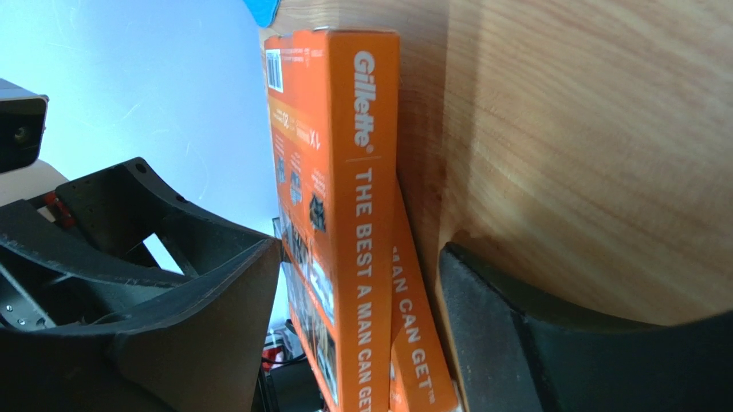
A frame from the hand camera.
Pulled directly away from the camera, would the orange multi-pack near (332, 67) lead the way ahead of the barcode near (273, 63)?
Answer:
no
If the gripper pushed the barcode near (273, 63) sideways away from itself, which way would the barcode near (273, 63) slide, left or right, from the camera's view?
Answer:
left
